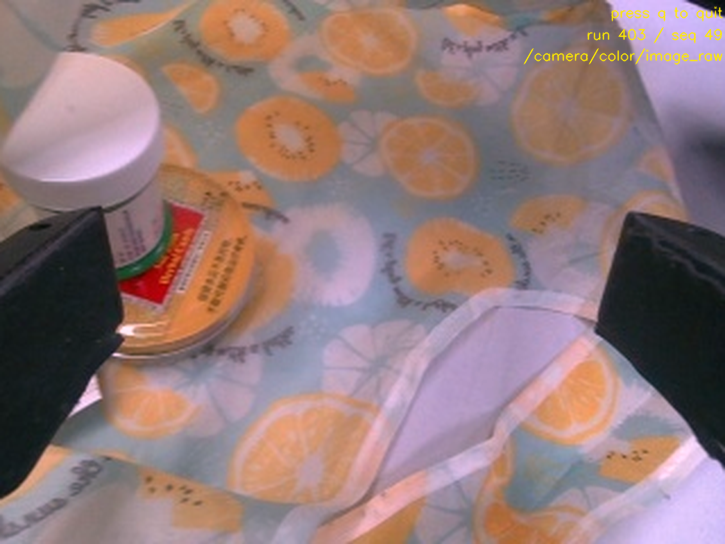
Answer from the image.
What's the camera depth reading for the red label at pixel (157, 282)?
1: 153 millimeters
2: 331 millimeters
1
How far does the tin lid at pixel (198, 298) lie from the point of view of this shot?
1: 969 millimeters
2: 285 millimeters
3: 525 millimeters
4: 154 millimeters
4
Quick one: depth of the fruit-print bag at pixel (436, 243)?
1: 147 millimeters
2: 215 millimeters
2
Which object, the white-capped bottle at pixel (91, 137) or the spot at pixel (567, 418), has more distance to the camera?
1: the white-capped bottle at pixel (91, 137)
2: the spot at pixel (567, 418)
2
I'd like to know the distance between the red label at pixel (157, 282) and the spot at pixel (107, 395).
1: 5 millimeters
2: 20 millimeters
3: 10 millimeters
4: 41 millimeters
4
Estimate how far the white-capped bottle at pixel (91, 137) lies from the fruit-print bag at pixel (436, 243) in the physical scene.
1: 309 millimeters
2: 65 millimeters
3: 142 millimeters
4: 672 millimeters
3
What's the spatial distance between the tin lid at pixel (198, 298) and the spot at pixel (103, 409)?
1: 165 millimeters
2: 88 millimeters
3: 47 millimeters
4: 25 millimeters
3
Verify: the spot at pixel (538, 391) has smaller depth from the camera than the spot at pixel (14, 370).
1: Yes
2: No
2
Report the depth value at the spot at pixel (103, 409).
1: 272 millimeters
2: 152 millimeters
2
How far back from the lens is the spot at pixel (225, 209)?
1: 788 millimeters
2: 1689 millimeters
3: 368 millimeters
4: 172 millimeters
4
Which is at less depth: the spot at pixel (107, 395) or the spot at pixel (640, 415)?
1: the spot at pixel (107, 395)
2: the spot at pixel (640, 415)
1
